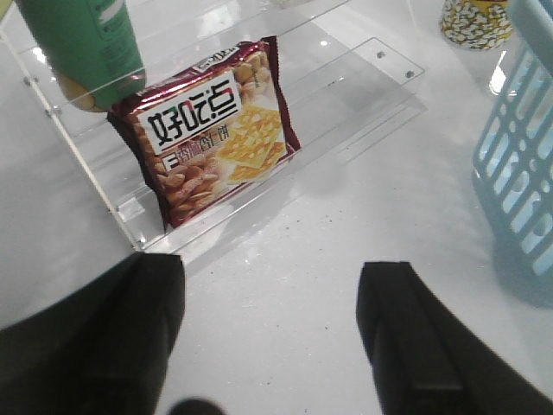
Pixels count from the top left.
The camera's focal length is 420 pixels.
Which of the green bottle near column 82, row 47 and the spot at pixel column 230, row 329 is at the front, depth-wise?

the green bottle near column 82, row 47

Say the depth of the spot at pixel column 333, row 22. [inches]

22.3 in

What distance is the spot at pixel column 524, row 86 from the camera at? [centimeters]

31.1 cm

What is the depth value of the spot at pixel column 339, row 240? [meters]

0.379 m

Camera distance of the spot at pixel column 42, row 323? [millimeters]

77 mm

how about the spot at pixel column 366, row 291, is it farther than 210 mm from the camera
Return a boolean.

false

